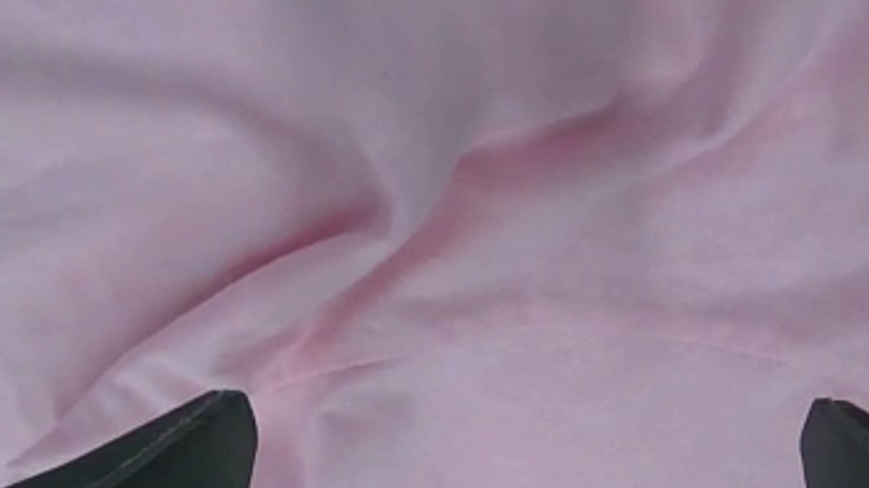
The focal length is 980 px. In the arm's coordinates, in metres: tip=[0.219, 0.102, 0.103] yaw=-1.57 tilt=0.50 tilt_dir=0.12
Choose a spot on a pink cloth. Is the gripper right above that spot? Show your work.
Pink cloth: at (542, 91)
Going straight down, the gripper lands at: (550, 231)
Error right in the image: about -0.002 m
Error up in the image: about 0.033 m
Image right, in the arm's axes = (cos(yaw), sin(yaw)) = (cos(-1.57), sin(-1.57)) = (0.001, -1.000)
Image up, in the arm's axes = (-sin(yaw), cos(yaw)) = (1.000, 0.001)
Move = error right * image right + error up * image up = -0.002 * (0.001, -1.000) + 0.033 * (1.000, 0.001) = (0.033, 0.002) m
New position = tip + move = (0.219, 0.102) + (0.033, 0.002) = (0.252, 0.104) m
Length of the move = sqrt(0.033^2 + 0.002^2) = 0.033 m
Lined up (within 0.02 m)? 0.033 >= 0.02, so no
